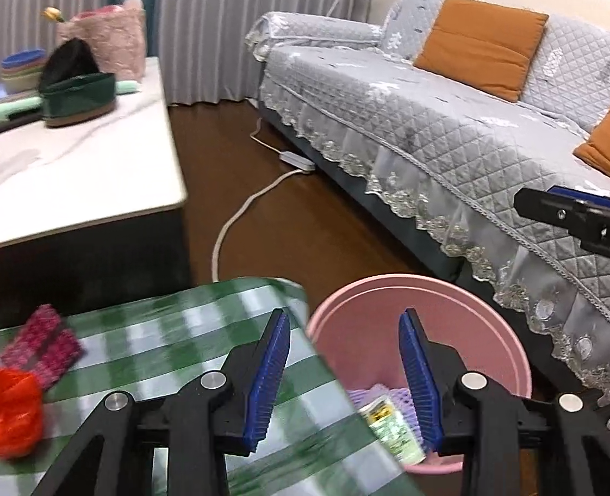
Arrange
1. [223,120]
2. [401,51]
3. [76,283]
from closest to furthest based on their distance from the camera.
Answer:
1. [76,283]
2. [401,51]
3. [223,120]

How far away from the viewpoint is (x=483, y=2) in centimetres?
93.8

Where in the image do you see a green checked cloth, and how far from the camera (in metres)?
(156, 330), 0.273 metres

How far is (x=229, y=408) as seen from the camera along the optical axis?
73 mm

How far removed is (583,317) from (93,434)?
2.008ft

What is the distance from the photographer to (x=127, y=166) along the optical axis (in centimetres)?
29.8

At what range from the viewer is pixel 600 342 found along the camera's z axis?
0.37m

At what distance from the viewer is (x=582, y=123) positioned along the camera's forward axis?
0.76 meters

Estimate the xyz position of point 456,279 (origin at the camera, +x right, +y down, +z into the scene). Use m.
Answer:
(0.347, 0.075, 0.714)

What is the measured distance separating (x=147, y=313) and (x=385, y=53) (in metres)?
1.75

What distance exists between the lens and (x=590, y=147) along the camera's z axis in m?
0.48

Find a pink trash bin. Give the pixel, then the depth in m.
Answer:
(379, 292), 0.405 m

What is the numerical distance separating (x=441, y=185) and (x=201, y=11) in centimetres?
178.9

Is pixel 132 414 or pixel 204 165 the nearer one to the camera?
pixel 132 414

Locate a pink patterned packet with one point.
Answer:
[42, 352]

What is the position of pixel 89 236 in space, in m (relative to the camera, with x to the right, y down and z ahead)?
(-0.176, -0.007, 0.230)

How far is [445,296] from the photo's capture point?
0.40 metres

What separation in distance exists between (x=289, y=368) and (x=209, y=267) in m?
0.58

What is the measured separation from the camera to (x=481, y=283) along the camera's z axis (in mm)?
629

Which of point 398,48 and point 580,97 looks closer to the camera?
point 580,97
